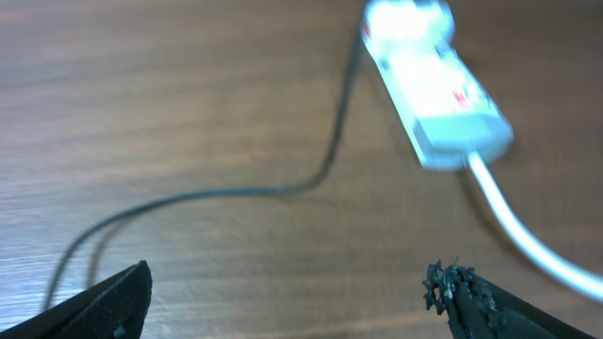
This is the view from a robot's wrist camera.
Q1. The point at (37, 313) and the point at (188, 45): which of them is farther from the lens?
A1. point at (188, 45)

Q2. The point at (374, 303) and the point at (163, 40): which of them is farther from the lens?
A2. point at (163, 40)

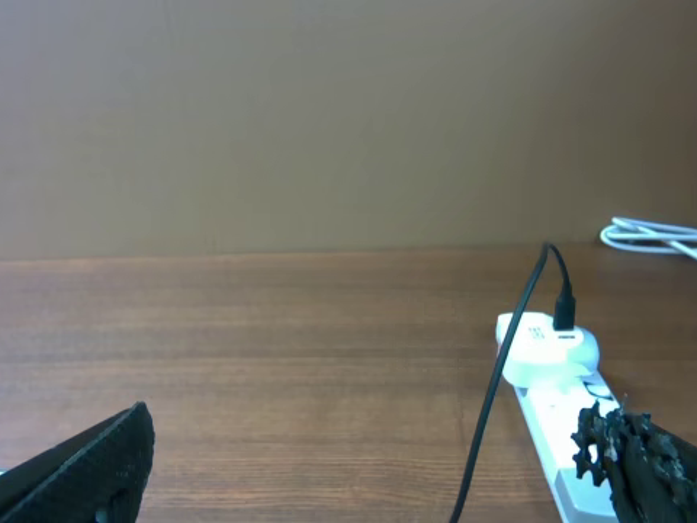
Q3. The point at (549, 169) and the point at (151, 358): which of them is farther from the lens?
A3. point at (549, 169)

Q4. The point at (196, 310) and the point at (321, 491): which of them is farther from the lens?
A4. point at (196, 310)

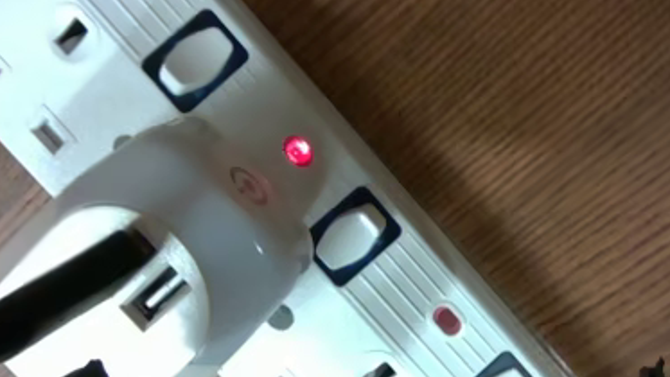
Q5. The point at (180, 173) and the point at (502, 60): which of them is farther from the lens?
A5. point at (502, 60)

